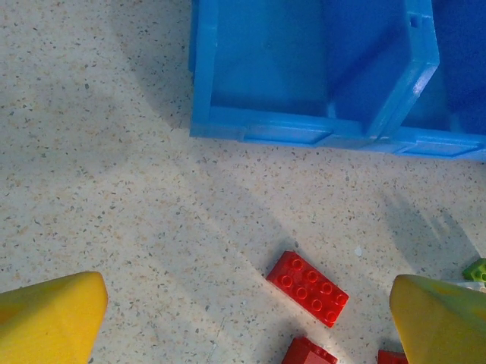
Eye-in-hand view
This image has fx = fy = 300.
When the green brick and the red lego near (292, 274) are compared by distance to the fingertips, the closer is the red lego.
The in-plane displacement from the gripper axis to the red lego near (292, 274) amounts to 0.037 m right and 0.106 m down.
